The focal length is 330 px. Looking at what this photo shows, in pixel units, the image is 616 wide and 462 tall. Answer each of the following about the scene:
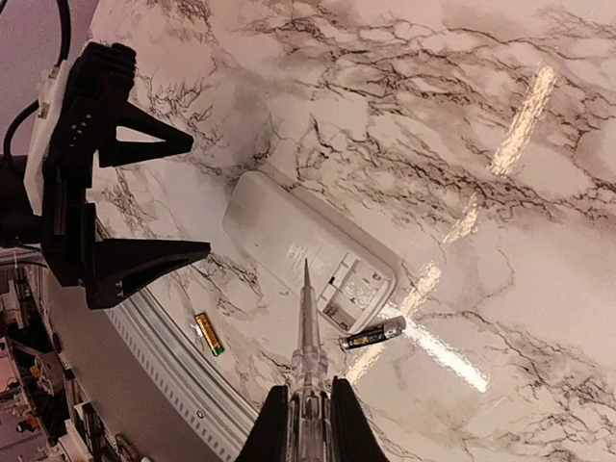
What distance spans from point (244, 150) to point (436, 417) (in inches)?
9.64

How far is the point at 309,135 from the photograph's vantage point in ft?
0.731

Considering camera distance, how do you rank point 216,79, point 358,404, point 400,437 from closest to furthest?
point 358,404
point 400,437
point 216,79

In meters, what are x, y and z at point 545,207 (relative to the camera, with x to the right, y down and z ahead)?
(0.134, -0.012, 0.148)

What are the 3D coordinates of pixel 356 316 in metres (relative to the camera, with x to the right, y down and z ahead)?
(0.036, 0.056, 0.207)

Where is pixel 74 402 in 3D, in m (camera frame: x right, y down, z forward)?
(-0.608, 0.468, 0.664)

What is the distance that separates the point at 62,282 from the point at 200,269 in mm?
144

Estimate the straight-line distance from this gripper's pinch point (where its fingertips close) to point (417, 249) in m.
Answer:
0.125

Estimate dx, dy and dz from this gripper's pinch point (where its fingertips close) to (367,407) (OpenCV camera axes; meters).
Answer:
(0.047, 0.082, 0.126)

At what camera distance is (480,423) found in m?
0.174

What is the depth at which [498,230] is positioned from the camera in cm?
16.4

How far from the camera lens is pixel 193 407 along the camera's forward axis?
33.8cm

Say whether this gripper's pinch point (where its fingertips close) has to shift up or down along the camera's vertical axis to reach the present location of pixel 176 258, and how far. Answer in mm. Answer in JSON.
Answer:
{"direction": "up", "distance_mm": 33}

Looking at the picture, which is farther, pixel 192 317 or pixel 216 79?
pixel 192 317

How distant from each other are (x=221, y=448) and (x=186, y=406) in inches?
2.62

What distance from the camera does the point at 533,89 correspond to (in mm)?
142

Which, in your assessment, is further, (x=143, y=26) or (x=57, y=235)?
(x=143, y=26)

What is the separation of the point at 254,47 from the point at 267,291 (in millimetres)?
197

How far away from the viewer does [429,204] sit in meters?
0.185

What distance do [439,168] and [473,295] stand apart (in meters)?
0.077

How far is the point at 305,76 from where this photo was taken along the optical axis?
0.719 feet

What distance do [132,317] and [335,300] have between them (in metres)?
0.307

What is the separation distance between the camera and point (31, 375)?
211.0 cm

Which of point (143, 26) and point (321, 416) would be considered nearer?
point (321, 416)

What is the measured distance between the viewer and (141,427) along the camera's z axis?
44.4cm

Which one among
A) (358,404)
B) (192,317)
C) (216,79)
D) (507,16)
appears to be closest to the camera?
(358,404)

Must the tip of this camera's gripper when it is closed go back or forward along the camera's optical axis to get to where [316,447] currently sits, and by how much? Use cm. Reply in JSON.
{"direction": "back", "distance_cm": 2.3}
